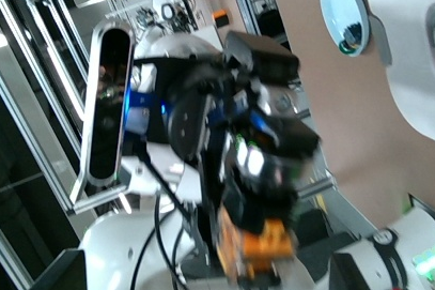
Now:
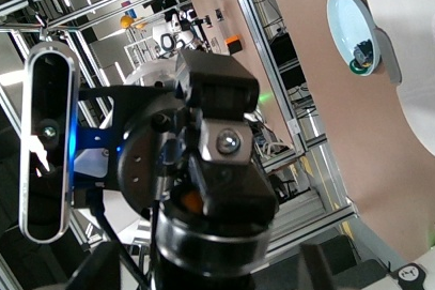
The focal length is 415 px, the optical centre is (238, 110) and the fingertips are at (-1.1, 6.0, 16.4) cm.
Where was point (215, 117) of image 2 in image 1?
[269, 83]
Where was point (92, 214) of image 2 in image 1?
[141, 161]
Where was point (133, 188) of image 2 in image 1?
[180, 141]
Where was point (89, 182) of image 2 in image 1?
[134, 136]
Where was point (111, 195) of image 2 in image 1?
[153, 147]
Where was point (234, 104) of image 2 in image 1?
[282, 75]
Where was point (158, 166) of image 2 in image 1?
[210, 122]
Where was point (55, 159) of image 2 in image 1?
[113, 116]
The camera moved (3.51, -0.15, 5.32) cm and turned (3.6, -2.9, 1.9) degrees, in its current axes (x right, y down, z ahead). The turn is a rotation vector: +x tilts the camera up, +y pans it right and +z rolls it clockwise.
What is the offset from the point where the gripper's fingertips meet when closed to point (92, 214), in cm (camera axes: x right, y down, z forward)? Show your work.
Same point in image 1: (141, 161)
Lens distortion: small
Without the rotation = (141, 161) rotated by (-3.6, 2.9, -1.9) degrees = (164, 190)
Shift in x = 164 - 92 = 72 px
Pixels from centre = 164 - 238 = -74 px
Depth = (focal length * move right - pixels from centre * move ahead) / shift = (415 * 3.51 - (-74) * 5.32) / 72 = (1456.65 - (-393.68)) / 72 = 1850.33 / 72 = 25.7 cm
Right of the camera = (x - centre x) * depth / focal length = (92 - 238) * 25.7 / 415 = -9.0 cm
Down from the camera = (y - centre y) * depth / focal length = (214 - 110) * 25.7 / 415 = 6.4 cm
Offset = (right, down, depth) - fingertips = (-9.0, 6.4, 25.7) - (-1.1, 6.0, 16.4) = (-7.9, 0.4, 9.3) cm
Between the fingers? no
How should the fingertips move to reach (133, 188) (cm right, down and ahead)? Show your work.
Same point in image 1: (180, 141)
Lens distortion: small
Without the rotation = (180, 141) rotated by (-3.6, 2.9, -1.9) degrees = (202, 169)
Shift in x = 202 - 133 = 69 px
Pixels from centre = 202 - 238 = -36 px
Depth = (focal length * move right - pixels from centre * move ahead) / shift = (415 * 3.51 - (-36) * 5.32) / 69 = (1456.65 - (-191.52)) / 69 = 1648.17 / 69 = 23.9 cm
Right of the camera = (x - centre x) * depth / focal length = (133 - 238) * 23.9 / 415 = -6.0 cm
Down from the camera = (y - centre y) * depth / focal length = (188 - 110) * 23.9 / 415 = 4.5 cm
Offset = (right, down, depth) - fingertips = (-6.0, 4.5, 23.9) - (-1.1, 6.0, 16.4) = (-4.9, -1.5, 7.5) cm
Between the fingers? no
